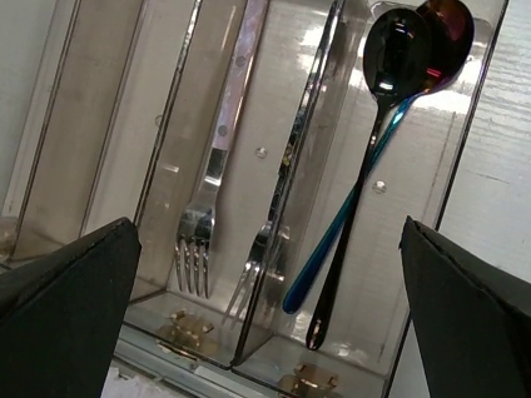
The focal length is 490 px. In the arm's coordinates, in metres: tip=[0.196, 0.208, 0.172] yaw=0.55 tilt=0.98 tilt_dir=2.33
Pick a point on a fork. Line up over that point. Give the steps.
Fork: at (217, 139)
Where the gripper would land: (357, 221)
Gap right in the image ≈ -0.088 m
Gap up in the image ≈ 0.052 m
Image right, in the arm's axes = (cos(yaw), sin(yaw)) = (cos(0.55), sin(0.55)) = (0.853, 0.523)
Image up, in the arm's axes = (-sin(yaw), cos(yaw)) = (-0.523, 0.853)
Move = gap right × image right + gap up × image up = -0.088 × (0.853, 0.523) + 0.052 × (-0.523, 0.853) = (-0.102, -0.002) m
Goal = tip + move = (0.196, 0.208) + (-0.102, -0.002) = (0.094, 0.206) m
Length of the move = √((-0.102)² + (-0.002)²) = 0.102 m
Already lined up (within 0.02 m)? 0.102 ≥ 0.02, so no
